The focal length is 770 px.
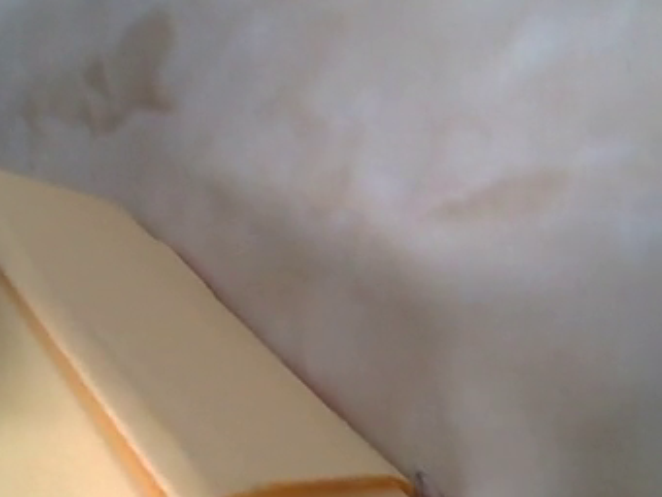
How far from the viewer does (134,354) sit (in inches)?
4.35

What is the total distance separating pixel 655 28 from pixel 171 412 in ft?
0.27

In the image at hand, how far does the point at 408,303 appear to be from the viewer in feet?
0.40

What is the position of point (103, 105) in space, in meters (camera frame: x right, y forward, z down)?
(-0.058, 0.199, -0.036)

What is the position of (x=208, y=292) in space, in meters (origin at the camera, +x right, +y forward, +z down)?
(-0.025, 0.155, 0.009)

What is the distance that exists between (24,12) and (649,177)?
8.03 inches

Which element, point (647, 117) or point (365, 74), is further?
point (365, 74)

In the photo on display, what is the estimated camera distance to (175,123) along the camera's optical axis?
175 mm

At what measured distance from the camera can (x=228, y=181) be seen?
160 millimetres

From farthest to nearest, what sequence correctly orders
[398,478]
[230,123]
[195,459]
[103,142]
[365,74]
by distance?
[103,142]
[230,123]
[365,74]
[398,478]
[195,459]

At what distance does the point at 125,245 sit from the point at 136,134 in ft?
0.14

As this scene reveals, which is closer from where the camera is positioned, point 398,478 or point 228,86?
point 398,478

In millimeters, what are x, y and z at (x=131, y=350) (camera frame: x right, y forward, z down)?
(-29, 111, 15)

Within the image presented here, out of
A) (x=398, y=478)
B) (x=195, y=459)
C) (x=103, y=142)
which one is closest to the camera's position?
(x=195, y=459)

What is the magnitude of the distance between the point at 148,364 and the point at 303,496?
0.03 metres

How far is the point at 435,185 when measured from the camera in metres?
0.12

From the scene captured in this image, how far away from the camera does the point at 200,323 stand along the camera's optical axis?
134mm

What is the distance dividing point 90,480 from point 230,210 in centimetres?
7.0

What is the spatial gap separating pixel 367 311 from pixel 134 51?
0.333ft

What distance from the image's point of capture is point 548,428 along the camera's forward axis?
0.339ft

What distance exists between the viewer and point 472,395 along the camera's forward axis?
11.3 cm

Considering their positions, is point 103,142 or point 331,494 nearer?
point 331,494

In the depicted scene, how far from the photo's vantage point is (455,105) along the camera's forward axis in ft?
0.40
